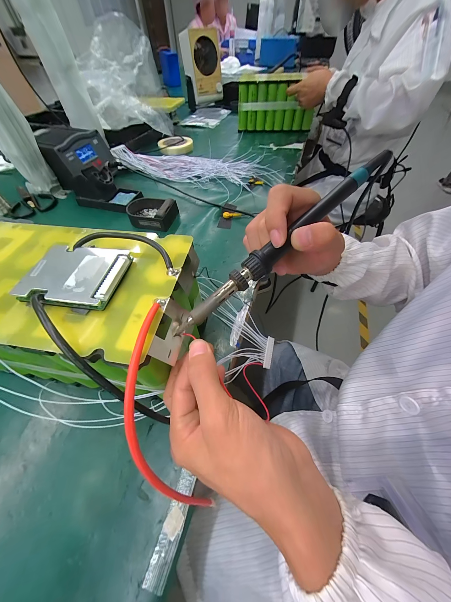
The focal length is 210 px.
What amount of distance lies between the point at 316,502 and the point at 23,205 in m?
0.790

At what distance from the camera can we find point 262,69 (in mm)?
1846

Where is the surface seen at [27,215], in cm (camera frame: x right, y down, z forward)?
(-47.4, -20.5, 51.0)

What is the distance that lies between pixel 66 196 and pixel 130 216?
0.869 feet

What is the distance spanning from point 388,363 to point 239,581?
0.309 m

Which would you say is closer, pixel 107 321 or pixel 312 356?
pixel 107 321

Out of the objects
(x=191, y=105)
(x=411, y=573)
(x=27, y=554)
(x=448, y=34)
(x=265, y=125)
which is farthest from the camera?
(x=191, y=105)

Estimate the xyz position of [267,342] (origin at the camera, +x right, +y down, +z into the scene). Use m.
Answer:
(0.057, 0.056, 0.289)

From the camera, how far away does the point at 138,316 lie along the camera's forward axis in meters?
0.165

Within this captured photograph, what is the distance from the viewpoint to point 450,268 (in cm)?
24.0

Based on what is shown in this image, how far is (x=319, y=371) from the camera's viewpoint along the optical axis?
17.21 inches

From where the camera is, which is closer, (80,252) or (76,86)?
(80,252)

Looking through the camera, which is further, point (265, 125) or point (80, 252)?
point (265, 125)

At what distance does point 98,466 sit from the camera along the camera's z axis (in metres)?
0.224

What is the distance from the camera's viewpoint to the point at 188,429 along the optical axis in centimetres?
15.4

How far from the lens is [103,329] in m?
0.161

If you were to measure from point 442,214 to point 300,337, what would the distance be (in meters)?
0.930

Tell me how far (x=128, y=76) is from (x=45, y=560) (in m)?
0.976

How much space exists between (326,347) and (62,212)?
3.877ft

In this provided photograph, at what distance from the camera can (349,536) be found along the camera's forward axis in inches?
4.77

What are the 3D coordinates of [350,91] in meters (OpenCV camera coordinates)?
(0.339, -0.567, 0.576)

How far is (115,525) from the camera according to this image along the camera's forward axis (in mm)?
200

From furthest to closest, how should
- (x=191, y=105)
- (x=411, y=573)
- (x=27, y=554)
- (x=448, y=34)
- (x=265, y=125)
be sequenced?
(x=191, y=105), (x=265, y=125), (x=448, y=34), (x=27, y=554), (x=411, y=573)
